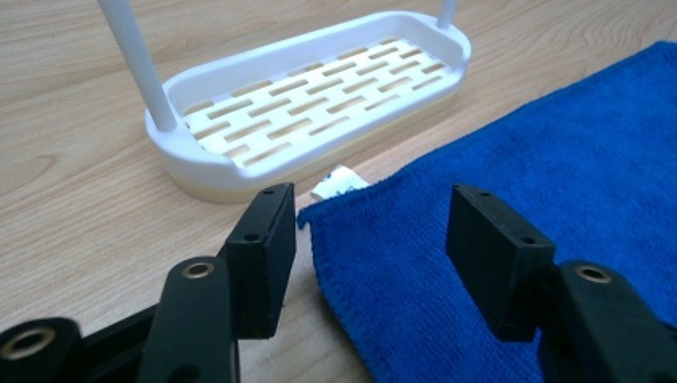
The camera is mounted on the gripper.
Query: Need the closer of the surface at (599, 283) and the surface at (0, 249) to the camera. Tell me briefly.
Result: It looks like the surface at (599, 283) is nearer.
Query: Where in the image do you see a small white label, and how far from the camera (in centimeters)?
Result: (336, 182), 15.2 cm
